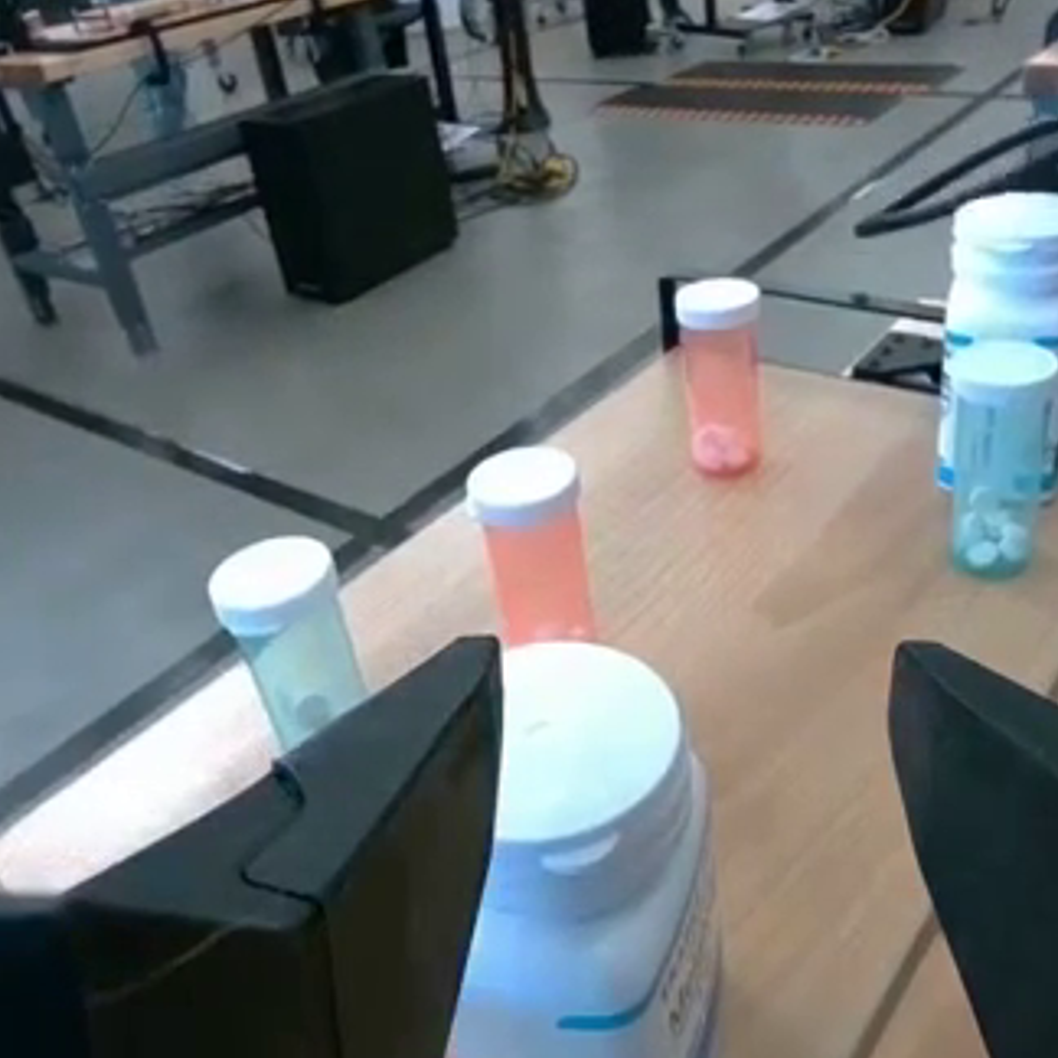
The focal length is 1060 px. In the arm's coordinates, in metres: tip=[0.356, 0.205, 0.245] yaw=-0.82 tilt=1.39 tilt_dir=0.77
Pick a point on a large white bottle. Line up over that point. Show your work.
Large white bottle: pixel (589, 860)
Going straight down, the gripper lands: below the image
Error right in the image ≈ -0.018 m
Error up in the image ≈ 0.007 m
Image right, in the arm's axes = (cos(yaw), sin(yaw)) = (cos(-0.82), sin(-0.82)) = (0.682, -0.731)
Image up, in the arm's axes = (-sin(yaw), cos(yaw)) = (0.731, 0.682)
Move = error right × image right + error up × image up = -0.018 × (0.682, -0.731) + 0.007 × (0.731, 0.682) = (-0.007, 0.018) m
Goal = tip + move = (0.356, 0.205) + (-0.007, 0.018) = (0.349, 0.223) m
Distance to move = √((-0.007)² + 0.018²) = 0.019 m
Already lined up (within 0.02 m)? 0.019 < 0.02, so yes
